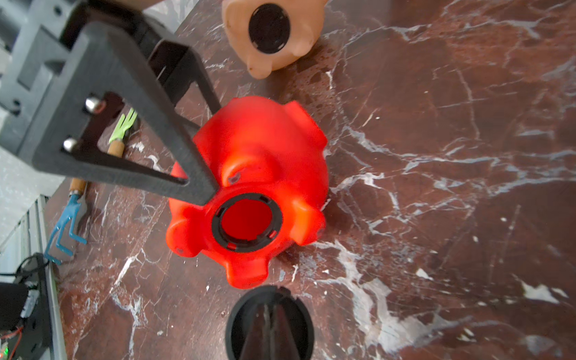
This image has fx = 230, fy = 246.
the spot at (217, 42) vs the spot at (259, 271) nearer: spot at (259, 271)
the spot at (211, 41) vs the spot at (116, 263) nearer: spot at (116, 263)
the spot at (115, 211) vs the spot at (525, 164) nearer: spot at (525, 164)
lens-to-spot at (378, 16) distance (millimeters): 271
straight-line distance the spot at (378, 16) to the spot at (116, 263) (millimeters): 427
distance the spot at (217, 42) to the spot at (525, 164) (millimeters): 459
